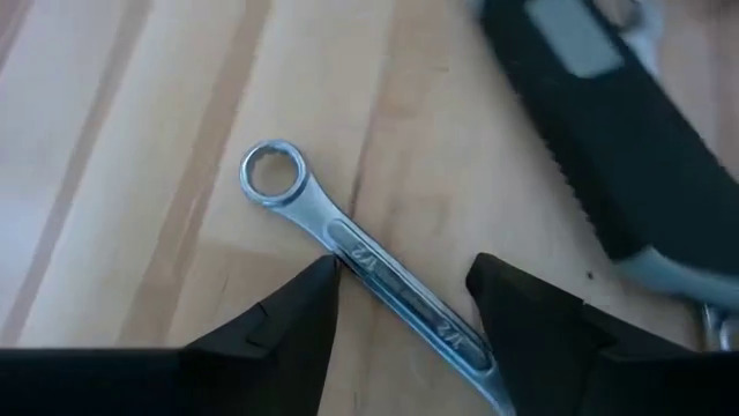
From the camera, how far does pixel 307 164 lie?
0.326 feet

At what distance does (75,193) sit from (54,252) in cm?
1.7

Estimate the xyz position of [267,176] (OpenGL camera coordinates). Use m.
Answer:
(-0.030, 0.009, -0.104)

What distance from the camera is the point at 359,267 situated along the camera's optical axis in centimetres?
9.7

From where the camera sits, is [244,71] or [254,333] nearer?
[254,333]

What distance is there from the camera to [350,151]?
0.340ft

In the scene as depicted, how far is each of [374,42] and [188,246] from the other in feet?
0.254

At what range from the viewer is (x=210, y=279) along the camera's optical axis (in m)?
0.100

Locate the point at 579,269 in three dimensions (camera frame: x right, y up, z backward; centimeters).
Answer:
(5.3, -1.5, -9.7)

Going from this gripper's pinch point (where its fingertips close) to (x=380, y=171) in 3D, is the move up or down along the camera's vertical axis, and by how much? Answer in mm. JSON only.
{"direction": "up", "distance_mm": 29}

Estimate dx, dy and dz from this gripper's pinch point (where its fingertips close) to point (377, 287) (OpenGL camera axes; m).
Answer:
(-0.010, -0.001, 0.013)

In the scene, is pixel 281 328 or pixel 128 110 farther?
pixel 128 110

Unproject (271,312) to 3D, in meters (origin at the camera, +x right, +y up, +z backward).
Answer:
(-0.019, -0.019, -0.070)

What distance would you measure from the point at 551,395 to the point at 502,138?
6.4 cm

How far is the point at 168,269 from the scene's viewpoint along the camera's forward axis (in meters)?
0.100

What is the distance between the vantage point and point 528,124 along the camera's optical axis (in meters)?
0.103

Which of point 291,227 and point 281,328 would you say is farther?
point 291,227

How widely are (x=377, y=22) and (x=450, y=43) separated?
0.073 ft

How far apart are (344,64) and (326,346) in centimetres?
7.6

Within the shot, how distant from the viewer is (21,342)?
0.098 metres

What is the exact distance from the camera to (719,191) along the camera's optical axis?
0.267 ft

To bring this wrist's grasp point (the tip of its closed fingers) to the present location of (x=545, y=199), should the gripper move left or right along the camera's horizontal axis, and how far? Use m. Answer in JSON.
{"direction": "right", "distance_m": 0.035}

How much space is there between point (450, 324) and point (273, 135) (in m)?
0.069

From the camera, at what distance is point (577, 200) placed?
10.0 centimetres

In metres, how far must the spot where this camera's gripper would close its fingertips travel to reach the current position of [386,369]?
0.027
